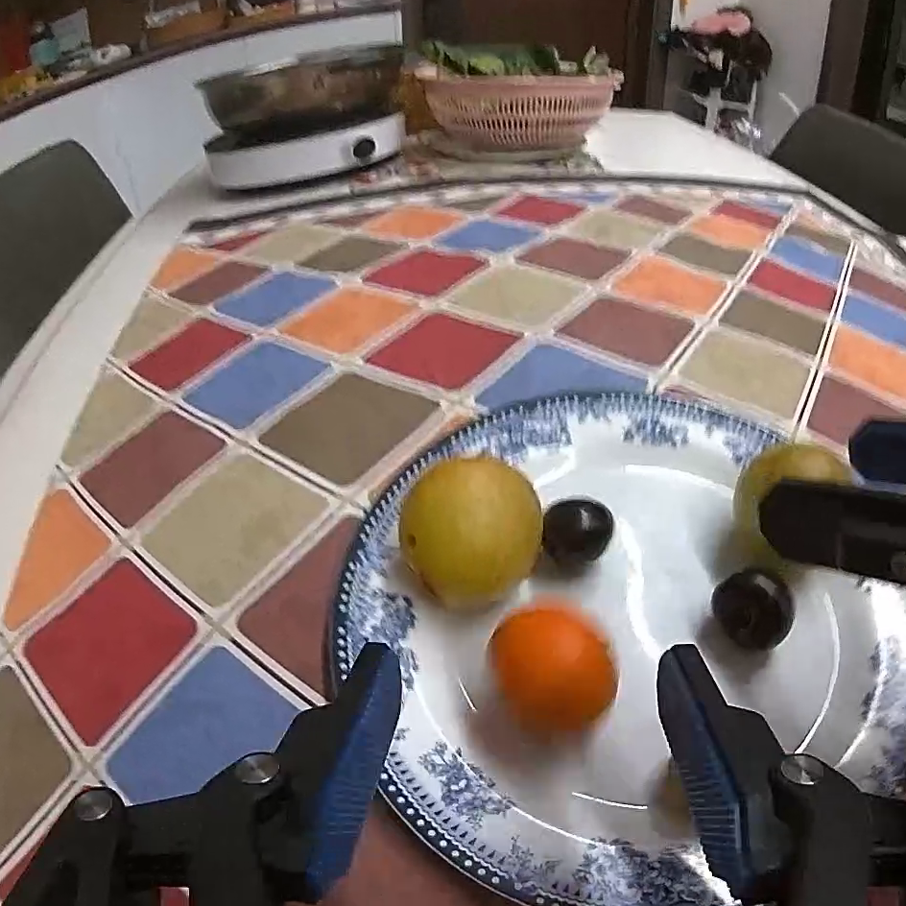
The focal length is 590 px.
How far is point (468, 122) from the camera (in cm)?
54.3
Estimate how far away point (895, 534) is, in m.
0.097
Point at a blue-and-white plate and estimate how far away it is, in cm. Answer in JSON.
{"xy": [570, 827], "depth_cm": 14.6}
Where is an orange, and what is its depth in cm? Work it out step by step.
Position in the image: (554, 667)
Endpoints: (530, 605), (577, 729)
Apparent span = √((577 - 530)² + (729 - 605)²) = 133 px
Real span ≈ 3.6 cm
Depth = focal length × real span / apparent span = 590 × 3.6 / 133 = 16.0 cm
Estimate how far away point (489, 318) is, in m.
0.337
